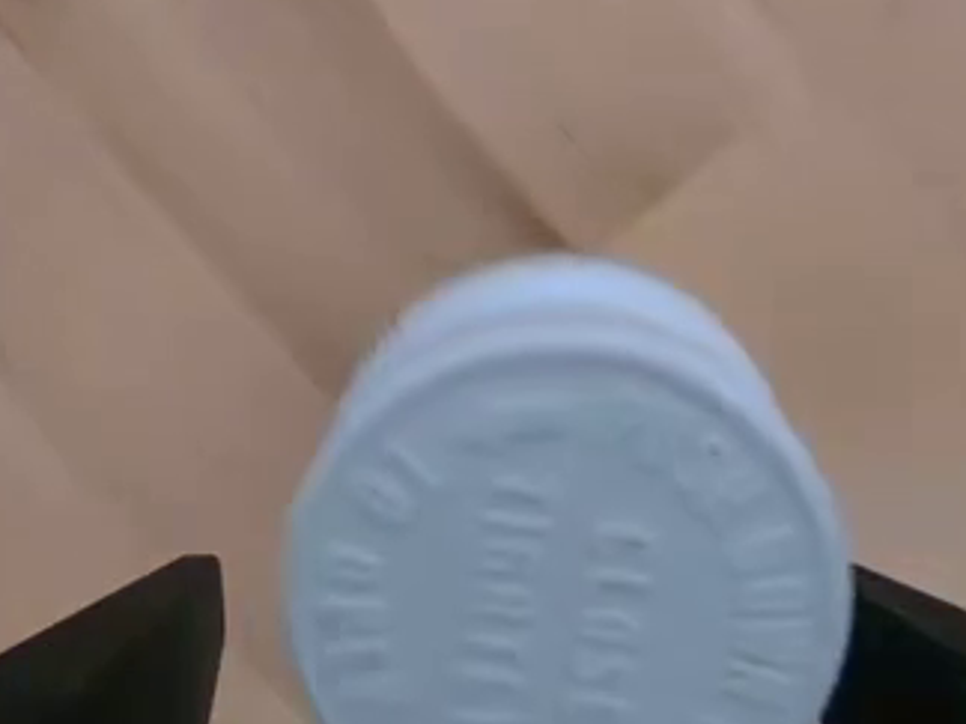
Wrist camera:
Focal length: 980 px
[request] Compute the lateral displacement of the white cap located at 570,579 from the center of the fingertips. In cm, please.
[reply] right: 0.1 cm
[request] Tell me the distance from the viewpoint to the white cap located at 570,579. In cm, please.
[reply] 7.9 cm
